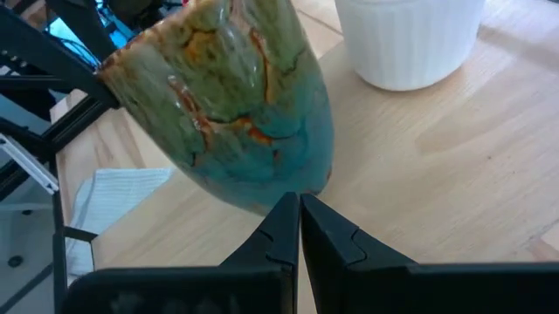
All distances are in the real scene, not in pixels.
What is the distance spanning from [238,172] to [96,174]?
1.583ft

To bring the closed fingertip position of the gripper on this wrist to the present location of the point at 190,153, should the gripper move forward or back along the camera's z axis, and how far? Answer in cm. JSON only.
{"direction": "forward", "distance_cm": 2.4}

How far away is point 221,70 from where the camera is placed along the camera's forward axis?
108 millimetres

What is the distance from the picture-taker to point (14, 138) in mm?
575

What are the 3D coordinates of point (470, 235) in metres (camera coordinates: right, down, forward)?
(0.105, 0.043, 0.154)

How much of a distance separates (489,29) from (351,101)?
11.1 centimetres

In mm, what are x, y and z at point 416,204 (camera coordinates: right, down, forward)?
(83, 29, 171)

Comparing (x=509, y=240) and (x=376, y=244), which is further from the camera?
(x=509, y=240)

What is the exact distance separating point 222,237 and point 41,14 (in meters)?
1.614

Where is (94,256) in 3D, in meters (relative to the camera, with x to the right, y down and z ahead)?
(-0.163, 0.089, 0.251)

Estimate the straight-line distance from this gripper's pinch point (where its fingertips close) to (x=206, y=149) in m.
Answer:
0.053

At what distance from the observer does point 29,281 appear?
173.6 centimetres

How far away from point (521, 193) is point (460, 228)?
3.7 cm

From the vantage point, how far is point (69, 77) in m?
0.123

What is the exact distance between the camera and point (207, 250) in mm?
212

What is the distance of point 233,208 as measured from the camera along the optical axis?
0.219 meters

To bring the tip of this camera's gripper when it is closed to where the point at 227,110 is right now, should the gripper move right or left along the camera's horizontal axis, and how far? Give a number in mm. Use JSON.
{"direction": "left", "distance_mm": 31}

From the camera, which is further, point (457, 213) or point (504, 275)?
point (457, 213)

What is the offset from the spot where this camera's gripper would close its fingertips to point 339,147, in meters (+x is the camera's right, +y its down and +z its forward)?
(0.034, -0.025, 0.099)

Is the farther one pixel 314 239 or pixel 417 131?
pixel 417 131

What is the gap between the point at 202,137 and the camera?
0.127 meters

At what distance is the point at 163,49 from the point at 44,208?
8.083 ft

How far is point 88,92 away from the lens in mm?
128

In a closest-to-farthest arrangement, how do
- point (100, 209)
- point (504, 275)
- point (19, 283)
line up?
point (504, 275) < point (100, 209) < point (19, 283)

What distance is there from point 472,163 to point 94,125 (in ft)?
2.293

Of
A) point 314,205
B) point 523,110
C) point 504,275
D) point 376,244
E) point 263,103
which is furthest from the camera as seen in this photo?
point 523,110

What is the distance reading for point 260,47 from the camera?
0.109 metres
